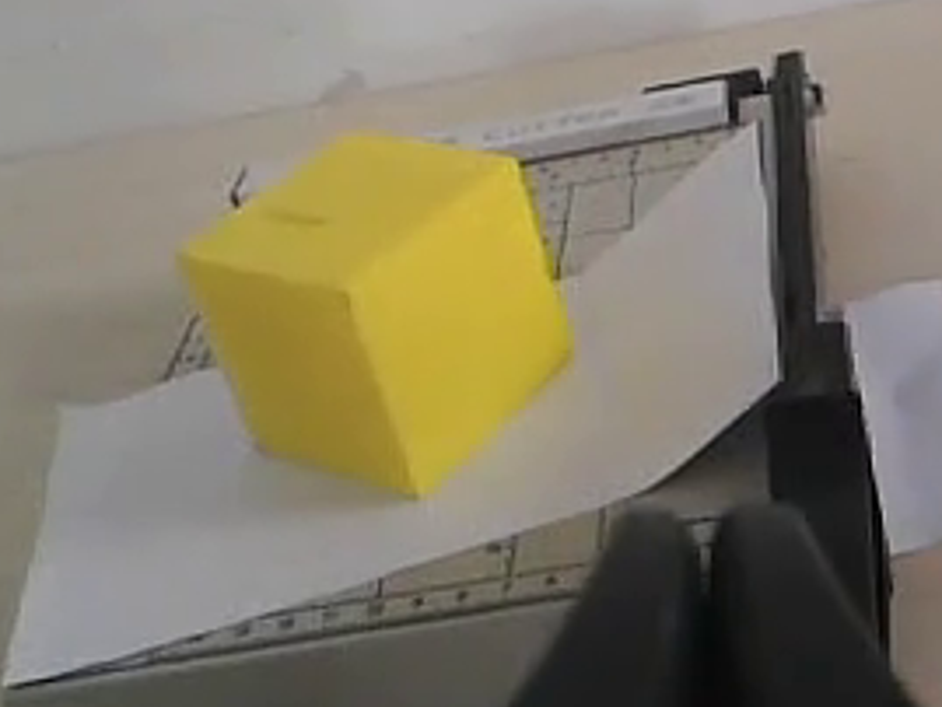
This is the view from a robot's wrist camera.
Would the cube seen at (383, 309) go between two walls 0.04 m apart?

no

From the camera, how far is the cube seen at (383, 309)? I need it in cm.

about 39.6 cm

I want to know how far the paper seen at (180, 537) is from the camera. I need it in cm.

about 42.0 cm

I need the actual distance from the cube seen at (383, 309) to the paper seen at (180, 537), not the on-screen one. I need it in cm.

about 8.2 cm

